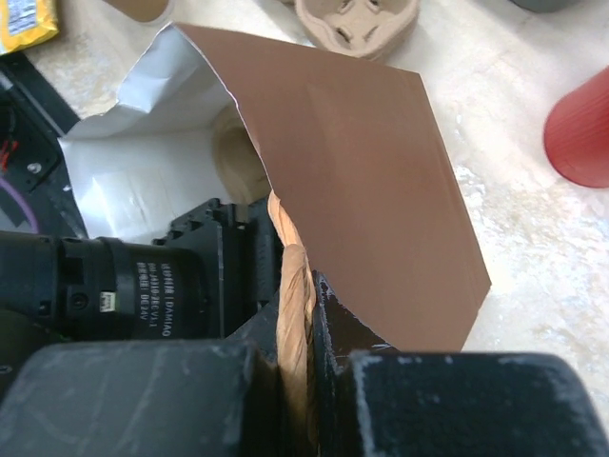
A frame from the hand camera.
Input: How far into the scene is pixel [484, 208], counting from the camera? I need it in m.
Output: about 0.398 m
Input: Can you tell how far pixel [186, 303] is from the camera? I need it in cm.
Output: about 15.7 cm
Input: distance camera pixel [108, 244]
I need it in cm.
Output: about 15.1 cm
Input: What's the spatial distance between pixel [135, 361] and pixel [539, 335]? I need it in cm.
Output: about 44.7 cm
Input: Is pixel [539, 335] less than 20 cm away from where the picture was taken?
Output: no
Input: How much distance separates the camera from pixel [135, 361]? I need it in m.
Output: about 0.033 m
